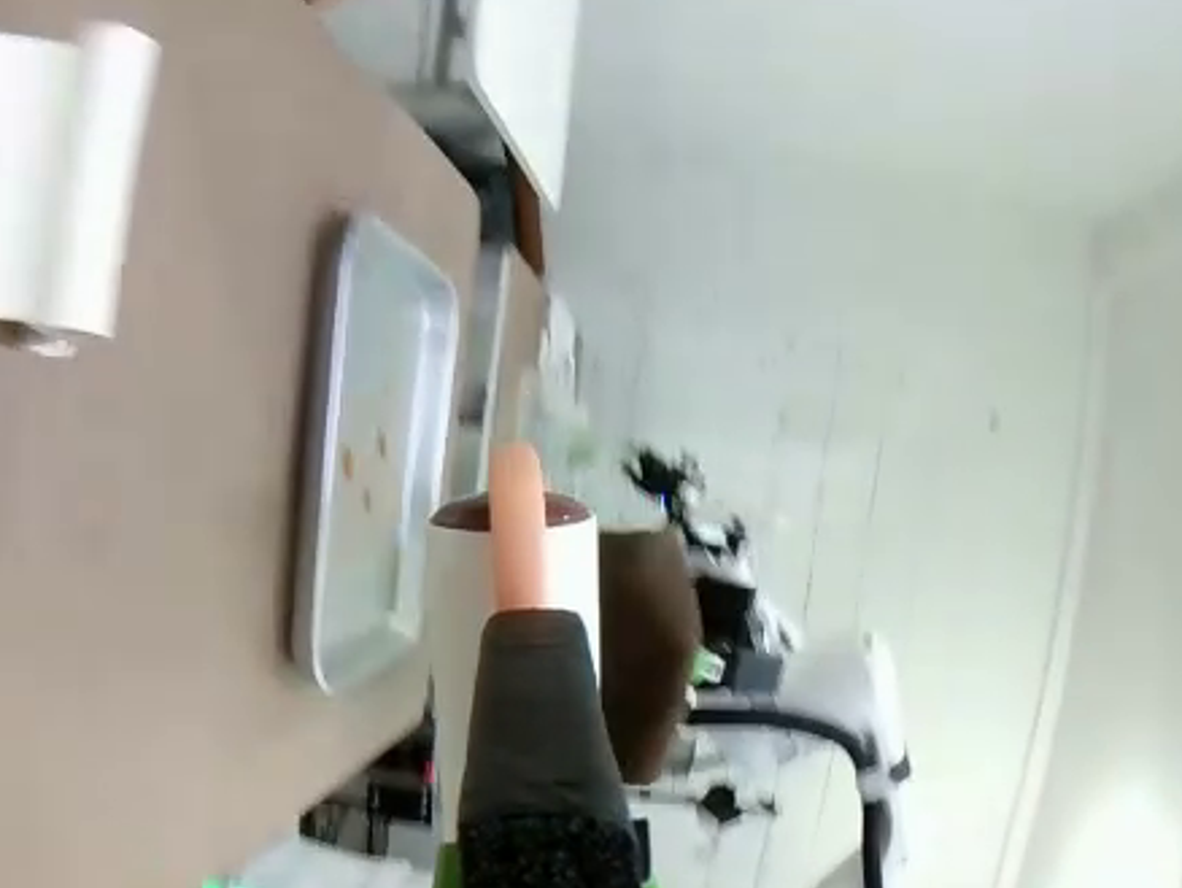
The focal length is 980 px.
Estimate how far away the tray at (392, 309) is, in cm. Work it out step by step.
Actual span ≈ 37.0 cm
Edges: (347, 686), (402, 238)
Span in pixels = √((402 - 347)² + (686 - 238)²) = 451 px
Distance = focal length × actual span / span in pixels = 980 × 37.0 / 451 = 80.4 cm
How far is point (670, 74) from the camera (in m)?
3.107
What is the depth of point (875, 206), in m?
3.362
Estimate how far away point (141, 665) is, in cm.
52.4
